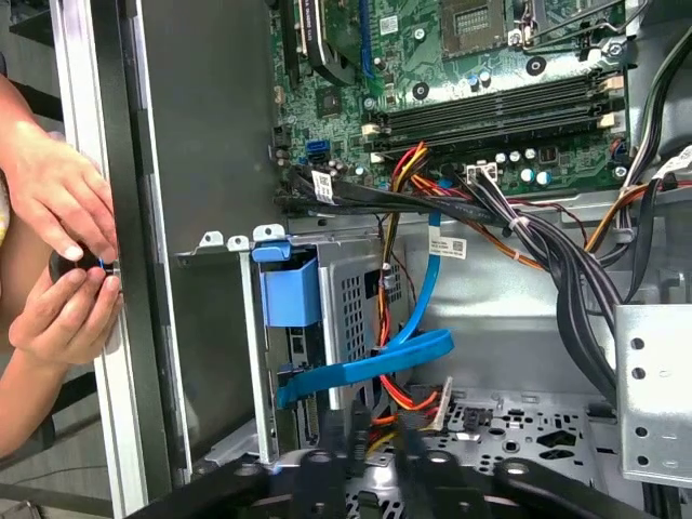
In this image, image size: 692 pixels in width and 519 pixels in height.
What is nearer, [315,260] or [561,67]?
[315,260]

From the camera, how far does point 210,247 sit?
8.54 inches

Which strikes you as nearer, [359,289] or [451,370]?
[359,289]

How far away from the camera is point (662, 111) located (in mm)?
247

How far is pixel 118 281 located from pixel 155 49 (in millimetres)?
297

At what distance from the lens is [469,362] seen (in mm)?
322

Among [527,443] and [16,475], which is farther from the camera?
[16,475]

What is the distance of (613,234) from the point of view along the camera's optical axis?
9.55 inches

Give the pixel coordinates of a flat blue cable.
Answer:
(395,356)

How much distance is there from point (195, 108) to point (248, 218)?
0.081 m

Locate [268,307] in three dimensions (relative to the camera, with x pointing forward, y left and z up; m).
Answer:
(0.202, 0.035, -0.020)

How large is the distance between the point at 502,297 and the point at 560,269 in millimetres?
99

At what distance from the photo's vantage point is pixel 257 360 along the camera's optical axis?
0.690 ft

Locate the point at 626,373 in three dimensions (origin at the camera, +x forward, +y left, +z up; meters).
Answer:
(0.142, -0.095, -0.037)

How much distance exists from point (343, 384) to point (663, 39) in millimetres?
274

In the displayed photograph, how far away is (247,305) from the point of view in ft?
0.690

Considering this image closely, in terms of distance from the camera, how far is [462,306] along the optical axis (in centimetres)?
32.0

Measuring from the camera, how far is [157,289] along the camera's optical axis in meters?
0.214
